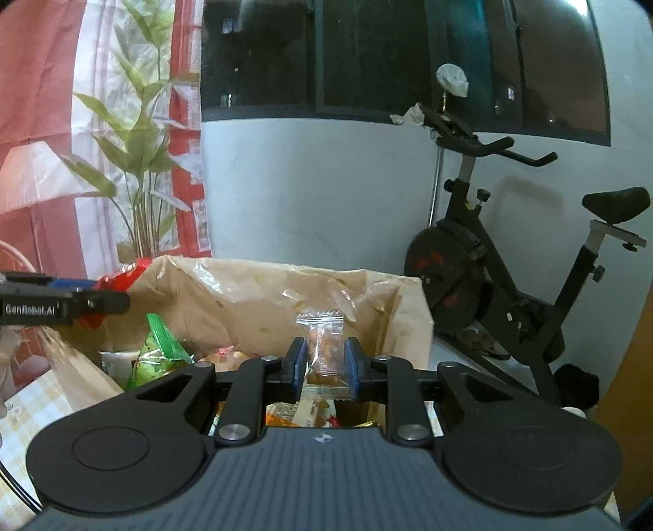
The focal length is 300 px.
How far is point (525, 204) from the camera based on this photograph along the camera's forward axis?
3.456ft

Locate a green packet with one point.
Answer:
[157, 355]

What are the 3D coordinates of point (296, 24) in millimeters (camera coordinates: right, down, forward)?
(-126, -1170, 1096)

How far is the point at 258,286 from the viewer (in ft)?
0.98

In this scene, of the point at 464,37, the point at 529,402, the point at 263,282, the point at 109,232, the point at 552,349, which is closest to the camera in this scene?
the point at 529,402

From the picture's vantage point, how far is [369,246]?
143.1 cm

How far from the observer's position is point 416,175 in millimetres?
1424

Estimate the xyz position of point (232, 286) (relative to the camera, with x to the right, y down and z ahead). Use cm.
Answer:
(-9.4, 1.7, 30.6)

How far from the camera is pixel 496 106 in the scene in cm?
120.7

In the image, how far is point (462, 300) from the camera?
3.803ft

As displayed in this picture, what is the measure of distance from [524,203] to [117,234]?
141.7 cm

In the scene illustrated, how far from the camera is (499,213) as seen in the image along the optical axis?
3.921ft

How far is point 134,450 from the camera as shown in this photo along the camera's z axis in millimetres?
43

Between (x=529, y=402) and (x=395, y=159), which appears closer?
(x=529, y=402)

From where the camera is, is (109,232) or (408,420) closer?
(408,420)

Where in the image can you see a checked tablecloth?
(24,408)

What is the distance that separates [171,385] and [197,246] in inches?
31.28

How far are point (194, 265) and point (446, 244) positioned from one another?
3.523 feet

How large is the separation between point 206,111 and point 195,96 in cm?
37.9
